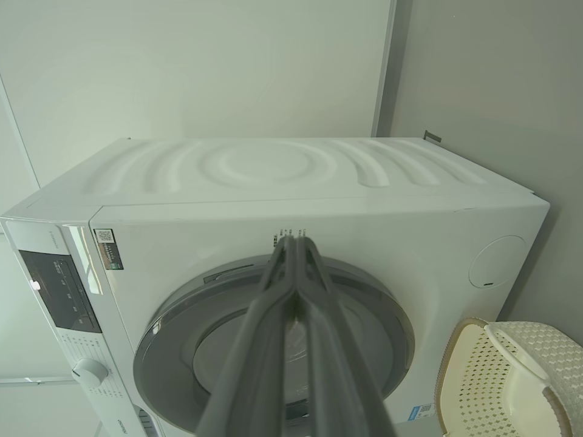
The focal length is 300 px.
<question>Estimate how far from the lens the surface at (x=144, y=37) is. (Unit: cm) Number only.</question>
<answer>72.4</answer>
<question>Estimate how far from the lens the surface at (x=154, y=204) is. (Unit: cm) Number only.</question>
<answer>39.3</answer>
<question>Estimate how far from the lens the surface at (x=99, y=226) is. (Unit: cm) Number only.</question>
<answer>34.7</answer>
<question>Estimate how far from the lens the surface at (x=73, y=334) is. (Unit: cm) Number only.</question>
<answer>41.9</answer>
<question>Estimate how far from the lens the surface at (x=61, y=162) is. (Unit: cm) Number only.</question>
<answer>81.5</answer>
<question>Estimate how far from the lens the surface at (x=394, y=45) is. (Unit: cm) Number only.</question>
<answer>92.0</answer>
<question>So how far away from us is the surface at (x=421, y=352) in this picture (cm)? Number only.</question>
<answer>53.1</answer>
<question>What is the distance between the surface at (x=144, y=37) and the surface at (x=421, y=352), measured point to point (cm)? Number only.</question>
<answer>93.2</answer>
